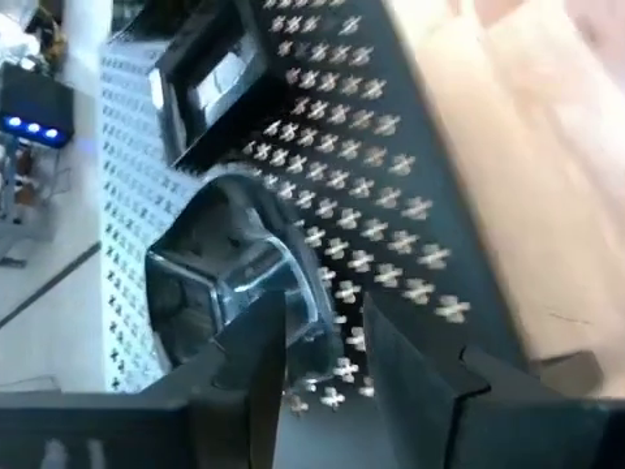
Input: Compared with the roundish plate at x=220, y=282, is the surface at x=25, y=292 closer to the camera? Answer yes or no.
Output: no
